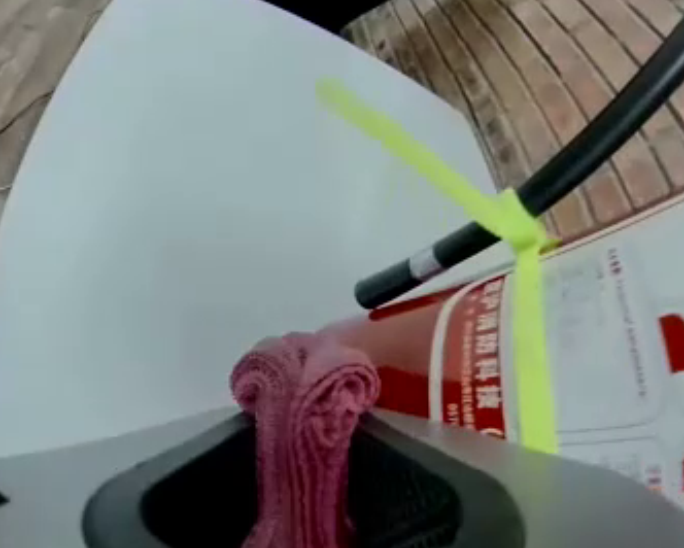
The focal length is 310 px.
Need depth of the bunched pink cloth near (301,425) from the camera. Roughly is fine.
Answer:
8 cm from the camera.
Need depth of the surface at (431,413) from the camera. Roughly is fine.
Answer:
10 cm from the camera.
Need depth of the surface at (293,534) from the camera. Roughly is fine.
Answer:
8 cm from the camera.
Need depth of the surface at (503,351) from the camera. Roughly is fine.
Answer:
9 cm from the camera.
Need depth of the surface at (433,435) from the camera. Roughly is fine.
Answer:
8 cm from the camera.
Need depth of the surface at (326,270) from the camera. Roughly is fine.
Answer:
24 cm from the camera.
